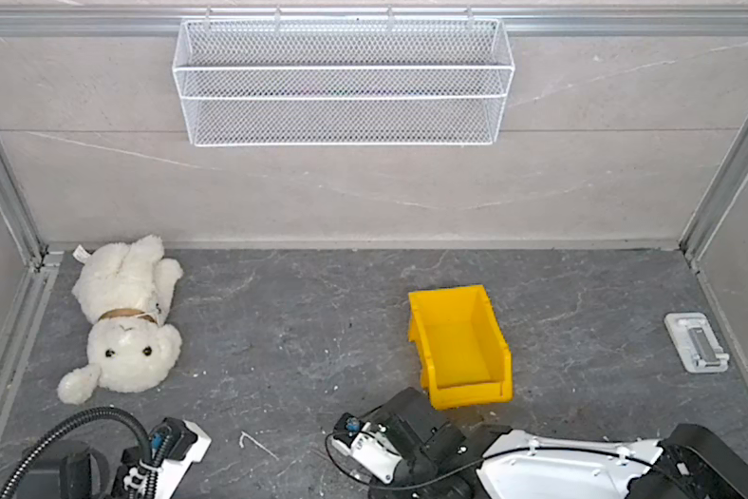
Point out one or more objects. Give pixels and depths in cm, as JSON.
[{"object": "small white plastic tray", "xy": [691, 334], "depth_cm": 109.7}, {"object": "small metal hex key", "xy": [259, 444], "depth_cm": 98.8}]
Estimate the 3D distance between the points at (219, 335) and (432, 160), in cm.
44.9
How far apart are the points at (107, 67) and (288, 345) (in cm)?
49.1
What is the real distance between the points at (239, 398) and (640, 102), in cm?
75.7
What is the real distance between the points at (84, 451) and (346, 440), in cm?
33.2
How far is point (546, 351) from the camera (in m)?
1.096
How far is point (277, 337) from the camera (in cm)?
111.1
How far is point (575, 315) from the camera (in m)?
1.143
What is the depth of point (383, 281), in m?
1.190
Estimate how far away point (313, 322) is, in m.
1.130
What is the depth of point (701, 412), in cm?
102.2
